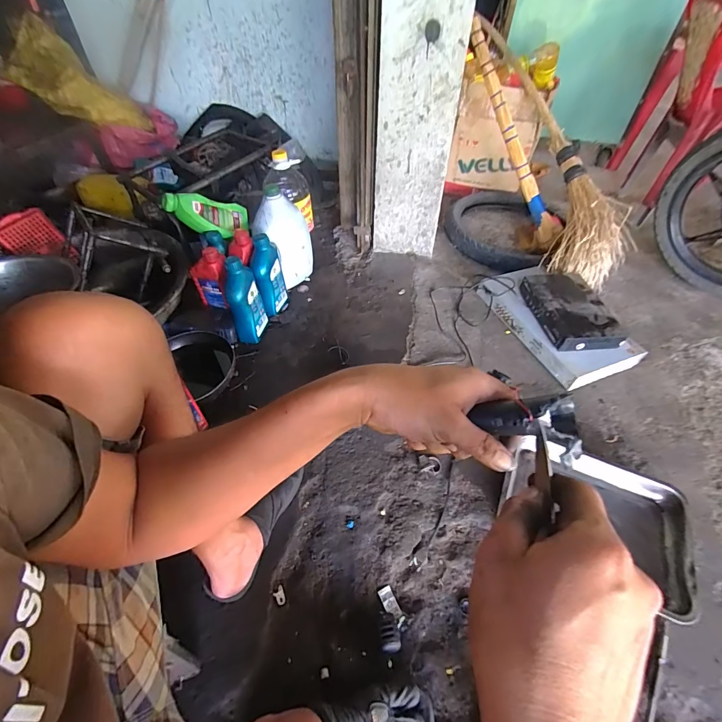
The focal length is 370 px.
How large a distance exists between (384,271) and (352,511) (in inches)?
31.82

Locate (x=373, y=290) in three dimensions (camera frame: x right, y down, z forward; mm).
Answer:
(41, -228, 1204)

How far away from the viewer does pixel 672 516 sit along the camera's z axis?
749mm

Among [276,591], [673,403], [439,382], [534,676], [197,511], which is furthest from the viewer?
[673,403]

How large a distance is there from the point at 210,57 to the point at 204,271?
1.055 m

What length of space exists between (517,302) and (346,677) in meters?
0.979

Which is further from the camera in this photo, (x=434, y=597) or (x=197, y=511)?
(x=434, y=597)

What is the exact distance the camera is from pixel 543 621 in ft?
0.555

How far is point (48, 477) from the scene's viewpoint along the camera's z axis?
0.258 metres

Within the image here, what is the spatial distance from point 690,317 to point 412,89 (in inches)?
43.00

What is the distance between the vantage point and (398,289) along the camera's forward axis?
1203mm

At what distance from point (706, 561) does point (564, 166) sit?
1129mm

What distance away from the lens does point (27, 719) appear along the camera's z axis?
0.199 meters

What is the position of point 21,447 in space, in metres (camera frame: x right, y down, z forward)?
(-0.225, 0.058, 0.246)

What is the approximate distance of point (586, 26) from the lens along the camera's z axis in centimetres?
159.1

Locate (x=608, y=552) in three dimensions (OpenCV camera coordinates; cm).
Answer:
(12.0, 9.2, 18.0)

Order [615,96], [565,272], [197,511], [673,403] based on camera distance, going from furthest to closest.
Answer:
[615,96] > [565,272] > [673,403] > [197,511]

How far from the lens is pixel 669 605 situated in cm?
66.8

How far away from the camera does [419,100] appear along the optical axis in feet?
3.257

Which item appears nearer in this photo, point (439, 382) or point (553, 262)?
point (439, 382)

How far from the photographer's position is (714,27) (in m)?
1.123

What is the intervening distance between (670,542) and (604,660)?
79.1 centimetres

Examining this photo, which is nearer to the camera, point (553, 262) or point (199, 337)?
point (199, 337)
